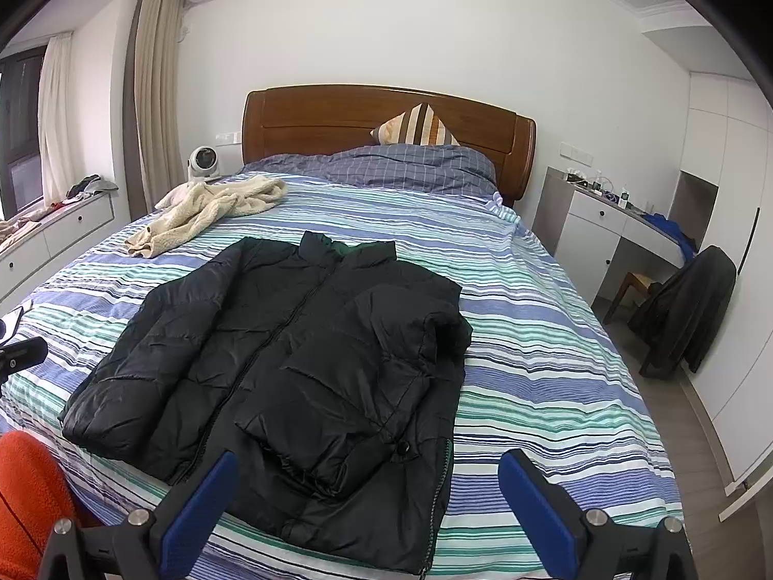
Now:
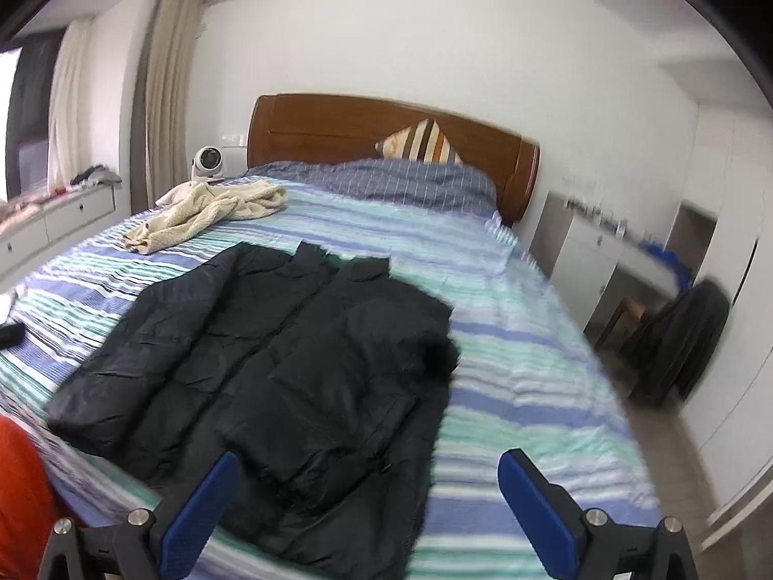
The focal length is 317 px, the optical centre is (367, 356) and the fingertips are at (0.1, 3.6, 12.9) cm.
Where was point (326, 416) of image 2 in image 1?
[342, 402]
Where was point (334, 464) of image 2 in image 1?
[353, 449]
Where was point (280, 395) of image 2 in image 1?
[295, 385]
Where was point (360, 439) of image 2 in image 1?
[378, 423]
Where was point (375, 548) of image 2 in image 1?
[399, 531]
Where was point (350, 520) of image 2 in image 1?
[373, 505]
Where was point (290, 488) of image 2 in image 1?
[312, 476]
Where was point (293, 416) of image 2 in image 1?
[309, 405]
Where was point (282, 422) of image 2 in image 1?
[298, 412]
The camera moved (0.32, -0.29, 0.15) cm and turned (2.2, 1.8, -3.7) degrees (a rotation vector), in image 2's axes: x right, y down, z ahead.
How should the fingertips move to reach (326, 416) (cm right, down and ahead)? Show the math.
In image 1: (342, 402)
Lens distortion: small
Corrected for the turn = (342, 402) rotated by (-2.2, -1.8, 3.7) degrees = (328, 413)
Disparity in y = 413 - 416 = -3 px, too small to triangulate
Depth ≈ 31.4 cm
Right of the camera = (x - centre x) * depth / focal length = (326 - 367) * 31.4 / 317 = -4.1 cm
Down from the camera = (y - centre y) * depth / focal length = (416 - 356) * 31.4 / 317 = 5.9 cm
Offset = (right, down, depth) - fingertips = (-4.1, 5.9, 31.4) - (0.1, 3.6, 12.9) = (-4.2, 2.3, 18.5) cm
Would closing now pinch that exact spot? no
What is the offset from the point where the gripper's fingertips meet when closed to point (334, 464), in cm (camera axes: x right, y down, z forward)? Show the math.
In image 1: (353, 449)
Lens distortion: small
Corrected for the turn = (353, 449) rotated by (-2.2, -1.8, 3.7) degrees = (336, 461)
Disparity in y = 461 - 464 = -3 px, too small to triangulate
Depth ≈ 26.5 cm
Right of the camera ≈ -2.9 cm
Down from the camera ≈ 9.4 cm
Offset = (right, down, depth) - fingertips = (-2.9, 9.4, 26.5) - (0.1, 3.6, 12.9) = (-3.0, 5.8, 13.6) cm
Would closing now pinch that exact spot? no
